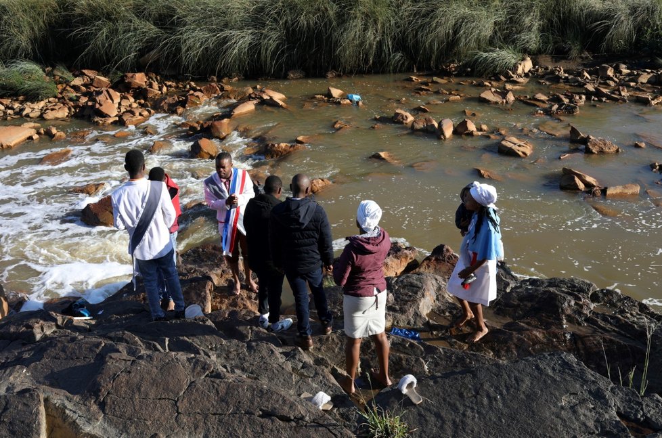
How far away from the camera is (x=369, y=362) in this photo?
14.8ft

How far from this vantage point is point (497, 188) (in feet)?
31.7

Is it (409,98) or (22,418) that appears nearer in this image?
(22,418)

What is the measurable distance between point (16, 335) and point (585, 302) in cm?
475

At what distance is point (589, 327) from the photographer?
4965mm

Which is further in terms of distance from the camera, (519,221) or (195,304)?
(519,221)

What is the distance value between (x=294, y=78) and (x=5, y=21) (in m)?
8.28

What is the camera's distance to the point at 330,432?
3.37m

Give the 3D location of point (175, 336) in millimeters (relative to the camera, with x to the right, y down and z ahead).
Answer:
(-1187, 900, 4574)

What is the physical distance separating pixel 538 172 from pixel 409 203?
99.9 inches

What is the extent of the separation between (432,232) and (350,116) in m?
5.71

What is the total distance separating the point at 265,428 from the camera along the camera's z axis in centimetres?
333

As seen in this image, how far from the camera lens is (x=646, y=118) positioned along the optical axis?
1268 centimetres

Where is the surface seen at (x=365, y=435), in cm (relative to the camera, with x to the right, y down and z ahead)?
(20, 124, 341)

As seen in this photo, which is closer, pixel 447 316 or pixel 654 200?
pixel 447 316

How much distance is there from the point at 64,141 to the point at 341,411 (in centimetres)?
1132

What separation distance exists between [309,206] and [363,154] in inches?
278

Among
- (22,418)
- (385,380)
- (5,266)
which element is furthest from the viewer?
(5,266)

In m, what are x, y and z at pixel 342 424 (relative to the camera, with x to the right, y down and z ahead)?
(0.07, 1.20, 3.49)

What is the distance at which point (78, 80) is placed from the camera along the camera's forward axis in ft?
51.6

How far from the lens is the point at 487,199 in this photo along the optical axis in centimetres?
452

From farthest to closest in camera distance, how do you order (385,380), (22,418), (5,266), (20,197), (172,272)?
(20,197)
(5,266)
(172,272)
(385,380)
(22,418)

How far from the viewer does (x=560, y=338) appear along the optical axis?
463 cm
